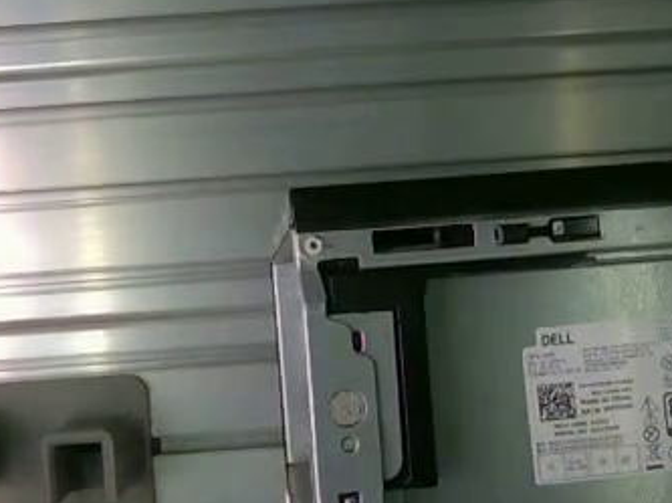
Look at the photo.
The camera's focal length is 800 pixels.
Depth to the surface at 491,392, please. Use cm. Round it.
22 cm
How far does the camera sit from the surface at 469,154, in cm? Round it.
39 cm
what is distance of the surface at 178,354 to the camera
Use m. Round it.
0.37 m
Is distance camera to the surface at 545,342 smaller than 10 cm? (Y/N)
N
